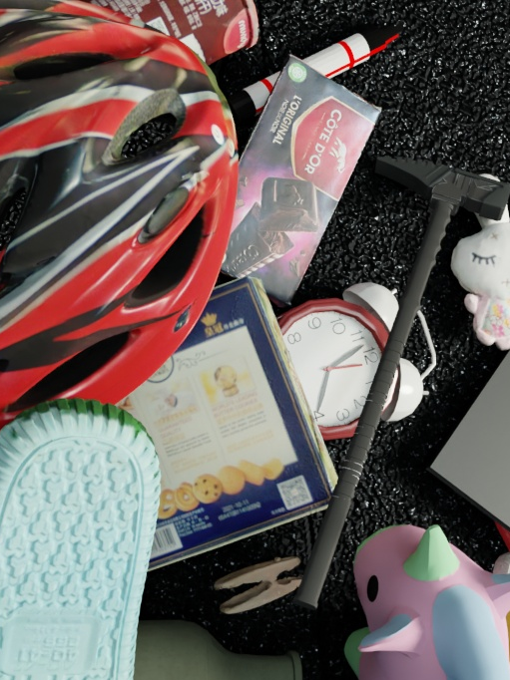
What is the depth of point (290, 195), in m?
0.604
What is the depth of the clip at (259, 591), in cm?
59.6
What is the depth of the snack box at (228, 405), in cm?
55.4
